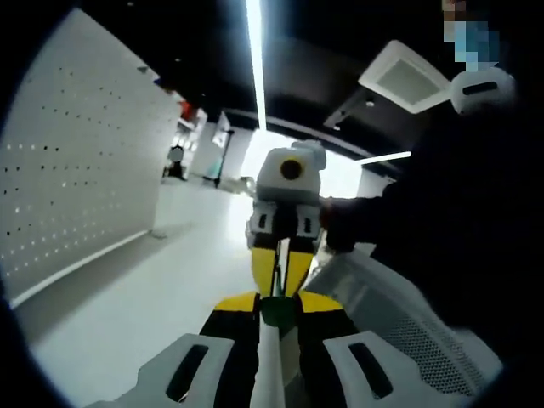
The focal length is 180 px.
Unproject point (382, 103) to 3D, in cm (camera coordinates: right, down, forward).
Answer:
(182.4, -175.8, 226.6)

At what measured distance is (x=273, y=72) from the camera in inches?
103.27

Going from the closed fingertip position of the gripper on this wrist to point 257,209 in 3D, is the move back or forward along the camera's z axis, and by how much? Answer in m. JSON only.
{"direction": "forward", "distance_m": 0.081}

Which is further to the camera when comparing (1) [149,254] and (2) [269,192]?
(1) [149,254]

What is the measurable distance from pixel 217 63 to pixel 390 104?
3.119m

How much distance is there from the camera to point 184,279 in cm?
30.3

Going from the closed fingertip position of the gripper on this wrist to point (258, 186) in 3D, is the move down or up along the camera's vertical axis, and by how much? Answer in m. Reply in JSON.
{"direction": "up", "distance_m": 0.075}

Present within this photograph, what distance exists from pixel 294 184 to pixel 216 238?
1.458 ft

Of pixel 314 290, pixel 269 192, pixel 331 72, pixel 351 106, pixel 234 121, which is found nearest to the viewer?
pixel 269 192

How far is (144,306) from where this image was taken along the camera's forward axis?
191 mm

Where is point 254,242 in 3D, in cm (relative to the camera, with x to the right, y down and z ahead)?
(-1.8, 3.1, 16.0)

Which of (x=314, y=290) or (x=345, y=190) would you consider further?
(x=345, y=190)

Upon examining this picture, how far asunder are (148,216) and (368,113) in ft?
12.195

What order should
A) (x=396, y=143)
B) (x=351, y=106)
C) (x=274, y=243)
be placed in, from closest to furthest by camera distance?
1. (x=274, y=243)
2. (x=351, y=106)
3. (x=396, y=143)

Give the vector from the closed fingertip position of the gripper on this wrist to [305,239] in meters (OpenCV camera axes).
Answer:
(0.032, -0.021, 0.042)

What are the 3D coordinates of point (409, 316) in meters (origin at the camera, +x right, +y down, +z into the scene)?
(0.154, 0.125, 0.135)

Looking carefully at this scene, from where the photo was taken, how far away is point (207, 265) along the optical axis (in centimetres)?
38.9

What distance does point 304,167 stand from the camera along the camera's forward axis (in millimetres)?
190

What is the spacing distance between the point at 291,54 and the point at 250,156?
10.934ft

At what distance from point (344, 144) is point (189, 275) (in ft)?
16.929

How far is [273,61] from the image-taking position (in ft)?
7.510

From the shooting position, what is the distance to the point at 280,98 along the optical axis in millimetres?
3535

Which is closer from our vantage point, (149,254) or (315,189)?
(315,189)

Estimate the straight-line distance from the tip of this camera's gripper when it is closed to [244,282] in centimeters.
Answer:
27.6

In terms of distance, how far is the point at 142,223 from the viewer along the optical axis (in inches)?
15.16

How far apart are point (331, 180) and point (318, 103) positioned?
2558 millimetres

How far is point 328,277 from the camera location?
10.93 inches
